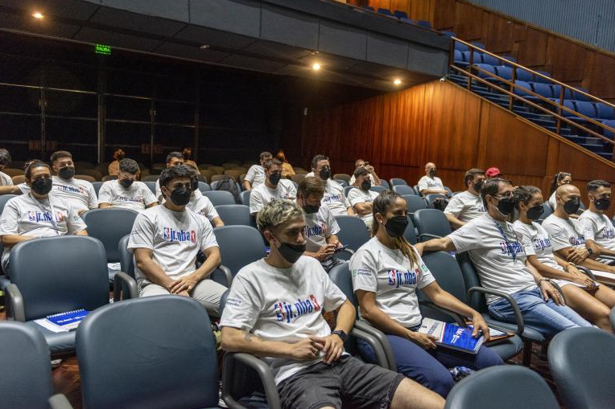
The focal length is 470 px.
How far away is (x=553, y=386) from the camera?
2877mm

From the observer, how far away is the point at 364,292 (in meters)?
2.32

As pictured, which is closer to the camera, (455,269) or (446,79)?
(455,269)

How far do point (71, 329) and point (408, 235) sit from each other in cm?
297

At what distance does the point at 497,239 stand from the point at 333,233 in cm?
127

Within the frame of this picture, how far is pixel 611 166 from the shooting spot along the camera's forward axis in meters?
7.54

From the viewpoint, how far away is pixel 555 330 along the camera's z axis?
103 inches

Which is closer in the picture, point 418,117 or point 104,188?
point 104,188

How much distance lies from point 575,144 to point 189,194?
24.2ft

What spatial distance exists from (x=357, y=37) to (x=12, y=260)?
706cm

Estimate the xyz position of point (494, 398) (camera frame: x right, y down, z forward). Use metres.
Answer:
(0.50, 0.52, 1.26)

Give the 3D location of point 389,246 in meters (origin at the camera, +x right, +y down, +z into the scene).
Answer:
(0.43, 0.22, 2.47)

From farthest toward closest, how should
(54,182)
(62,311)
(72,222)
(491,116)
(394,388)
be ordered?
(491,116) > (54,182) > (72,222) > (62,311) > (394,388)

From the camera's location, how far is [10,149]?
9.40 metres

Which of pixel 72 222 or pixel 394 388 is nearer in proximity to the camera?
pixel 394 388

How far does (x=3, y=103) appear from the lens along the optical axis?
925 centimetres

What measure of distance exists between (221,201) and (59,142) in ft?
21.7

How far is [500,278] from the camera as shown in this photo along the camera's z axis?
2.97m

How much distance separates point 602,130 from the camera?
28.7 ft

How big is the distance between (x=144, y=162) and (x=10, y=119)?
277 cm

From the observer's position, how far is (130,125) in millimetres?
10758

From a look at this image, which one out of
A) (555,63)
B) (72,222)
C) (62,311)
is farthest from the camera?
(555,63)

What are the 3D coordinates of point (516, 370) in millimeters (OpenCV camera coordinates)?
(594, 471, 1334)
